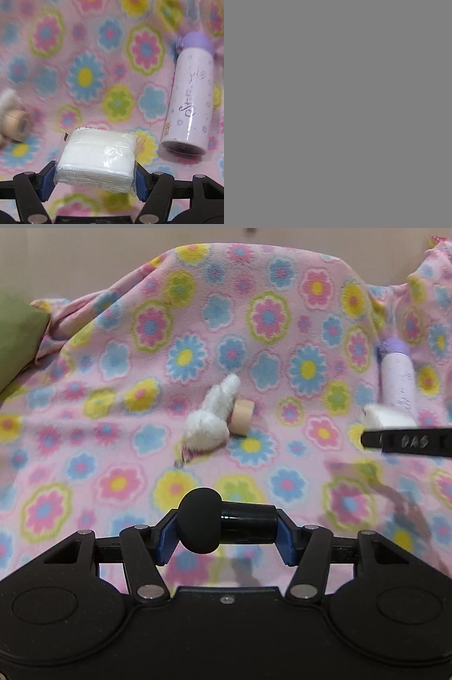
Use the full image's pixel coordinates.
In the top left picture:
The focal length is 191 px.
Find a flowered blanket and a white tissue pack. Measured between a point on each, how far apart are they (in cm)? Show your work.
Flowered blanket: pixel (84, 52), depth: about 28.7 cm
White tissue pack: pixel (97, 159), depth: about 12.3 cm
Difference across the image: about 13.2 cm
Depth difference = 28.7 - 12.3 = 16.4 cm
Straight-line distance = sqrt(difference across the image^2 + depth difference^2) = sqrt(13.2^2 + 16.4^2) = 21.1 cm
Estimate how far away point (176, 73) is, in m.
0.255
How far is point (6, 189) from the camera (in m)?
0.083
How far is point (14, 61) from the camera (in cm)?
30.6
